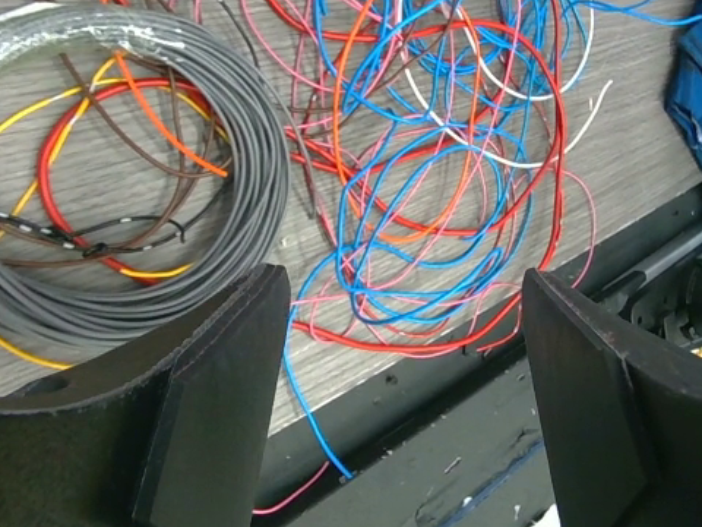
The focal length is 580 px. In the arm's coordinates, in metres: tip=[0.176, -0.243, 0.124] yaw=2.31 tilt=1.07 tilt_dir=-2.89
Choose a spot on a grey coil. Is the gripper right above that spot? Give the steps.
Grey coil: pixel (29, 308)
Going straight down, the gripper lands at: (231, 257)
Gap right in the image: about -0.070 m
Gap up in the image: about -0.012 m
Image right, in the arm's axes = (cos(yaw), sin(yaw)) = (cos(2.31), sin(2.31)) = (-0.674, 0.739)
Image up, in the arm's axes = (-sin(yaw), cos(yaw)) = (-0.739, -0.674)
Move = gap right * image right + gap up * image up = -0.070 * (-0.674, 0.739) + (-0.012) * (-0.739, -0.674) = (0.056, -0.044) m
New position = tip + move = (0.176, -0.243) + (0.056, -0.044) = (0.232, -0.287) m
Length of the move = sqrt(0.056^2 + (-0.044)^2) = 0.071 m
Lined up (within 0.02 m)? 0.071 >= 0.02, so no
